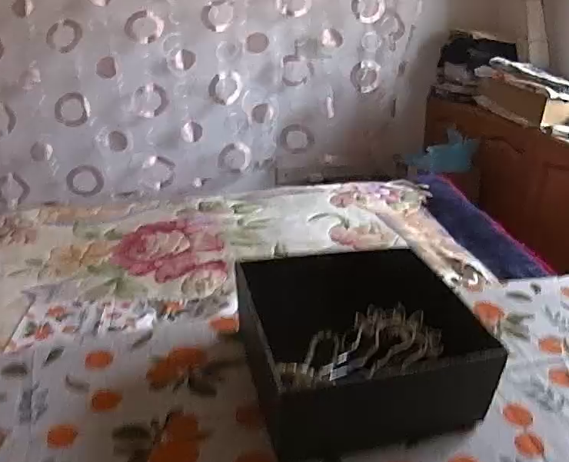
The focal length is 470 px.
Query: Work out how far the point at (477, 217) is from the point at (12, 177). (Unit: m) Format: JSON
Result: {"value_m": 1.79}
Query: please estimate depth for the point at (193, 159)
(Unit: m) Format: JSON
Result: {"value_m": 2.05}
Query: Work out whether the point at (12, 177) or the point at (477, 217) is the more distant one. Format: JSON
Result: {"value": "point at (12, 177)"}
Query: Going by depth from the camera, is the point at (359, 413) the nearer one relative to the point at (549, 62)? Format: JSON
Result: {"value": true}
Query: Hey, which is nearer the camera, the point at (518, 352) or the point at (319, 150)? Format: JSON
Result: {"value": "point at (518, 352)"}
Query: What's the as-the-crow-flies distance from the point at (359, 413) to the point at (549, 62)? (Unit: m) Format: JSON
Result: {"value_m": 2.22}
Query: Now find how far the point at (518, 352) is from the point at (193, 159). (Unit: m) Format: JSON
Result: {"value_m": 1.87}
